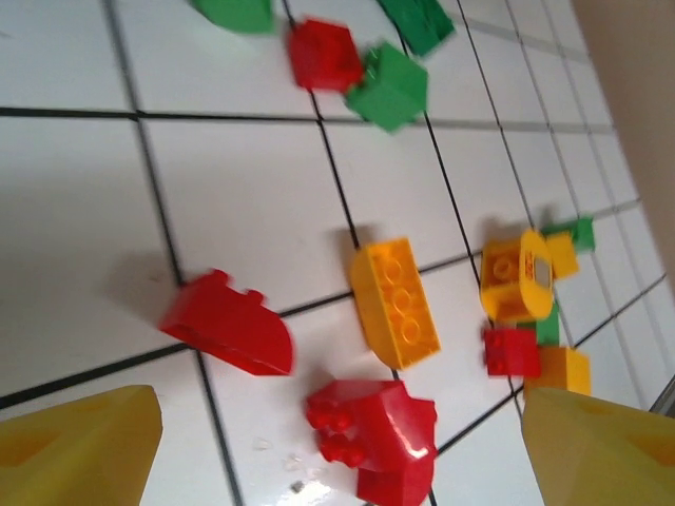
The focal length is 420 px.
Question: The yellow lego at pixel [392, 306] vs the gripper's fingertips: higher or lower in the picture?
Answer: Higher

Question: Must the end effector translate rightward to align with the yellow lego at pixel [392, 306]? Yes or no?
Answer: Yes

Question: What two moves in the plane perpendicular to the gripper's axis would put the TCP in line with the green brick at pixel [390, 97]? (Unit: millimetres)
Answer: Right: 29 millimetres; up: 47 millimetres

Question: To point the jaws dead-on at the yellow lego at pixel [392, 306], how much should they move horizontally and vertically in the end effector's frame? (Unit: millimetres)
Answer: Right: 27 millimetres; down: 45 millimetres

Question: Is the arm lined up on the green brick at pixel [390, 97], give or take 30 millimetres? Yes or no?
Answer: No

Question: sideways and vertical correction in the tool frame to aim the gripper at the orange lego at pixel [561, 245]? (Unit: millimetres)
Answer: Right: 167 millimetres; down: 59 millimetres

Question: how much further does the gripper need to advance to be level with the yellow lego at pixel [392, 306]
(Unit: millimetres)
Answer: 110 millimetres

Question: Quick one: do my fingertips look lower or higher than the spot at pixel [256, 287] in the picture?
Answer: Lower

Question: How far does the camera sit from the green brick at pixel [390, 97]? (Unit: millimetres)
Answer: 240 millimetres

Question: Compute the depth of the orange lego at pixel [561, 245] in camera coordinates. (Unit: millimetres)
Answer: 312 millimetres

